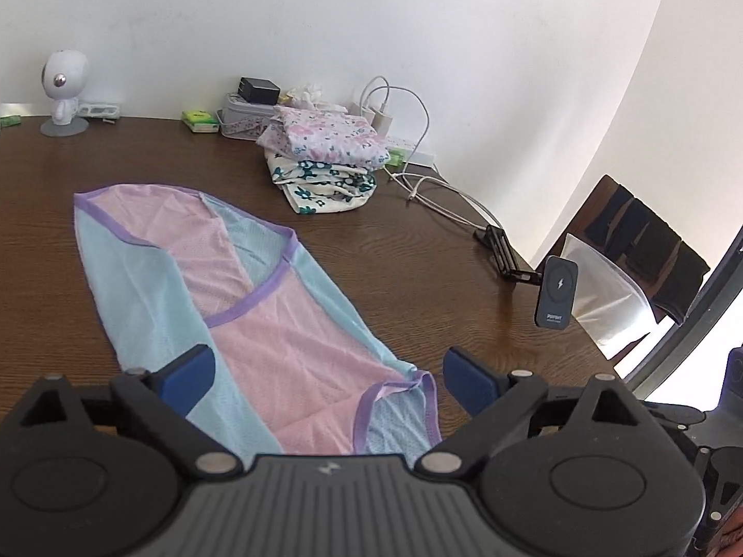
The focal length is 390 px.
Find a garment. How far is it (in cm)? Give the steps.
Location: (311, 186)
Edges: (273, 179), (368, 198)
Size in the image = sqrt((368 - 273)^2 + (198 - 179)^2) = 97 px
Physical size: about 13.8 cm
Depth = focal length * physical size / size in the image = 390 * 13.8 / 97 = 55.5 cm
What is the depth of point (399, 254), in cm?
49.1
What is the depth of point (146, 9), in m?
0.484
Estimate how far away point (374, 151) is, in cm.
52.2
